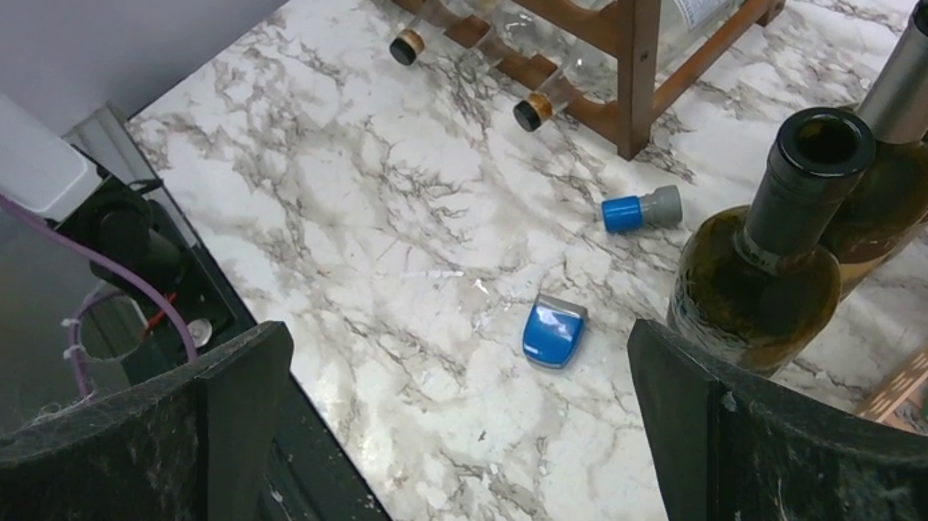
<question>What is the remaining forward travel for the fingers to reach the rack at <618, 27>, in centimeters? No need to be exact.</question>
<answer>~31 cm.</answer>
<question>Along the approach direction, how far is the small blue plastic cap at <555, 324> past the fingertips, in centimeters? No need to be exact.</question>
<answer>~17 cm.</answer>
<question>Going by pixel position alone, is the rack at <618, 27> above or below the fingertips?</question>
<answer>Above.</answer>
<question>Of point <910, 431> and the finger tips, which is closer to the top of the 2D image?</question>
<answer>The finger tips.</answer>
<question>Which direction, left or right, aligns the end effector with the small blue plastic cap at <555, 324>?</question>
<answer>Right.</answer>
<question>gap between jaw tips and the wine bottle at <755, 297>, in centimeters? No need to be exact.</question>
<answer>~16 cm.</answer>
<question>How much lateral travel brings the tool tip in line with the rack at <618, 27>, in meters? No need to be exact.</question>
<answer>Right 0.10 m.</answer>
